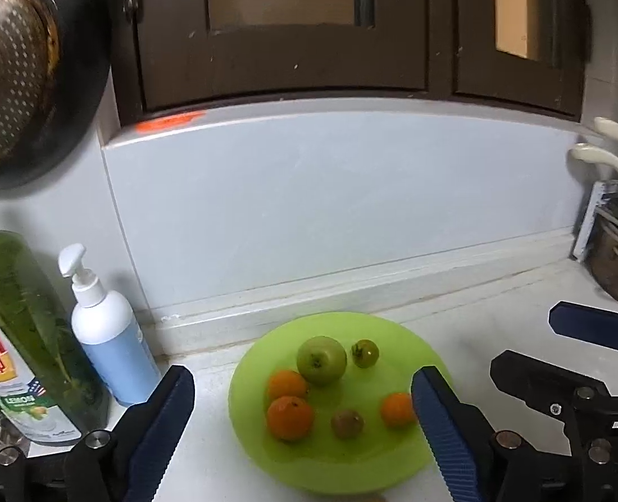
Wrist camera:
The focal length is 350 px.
real distance point (171, 3) to the white pump bottle @ (110, 337): 33 centimeters
the green apple @ (321, 359) z-depth: 31 centimeters
point (517, 145) or the brownish fruit @ (348, 424) farther away: point (517, 145)
deeper object, the green dish-soap bottle @ (9, 337) vs the white pump bottle @ (110, 337): the white pump bottle
the small green tomato @ (364, 352) depth: 34 centimeters
distance from camera to the lime-green plate @ (363, 466): 25 centimeters
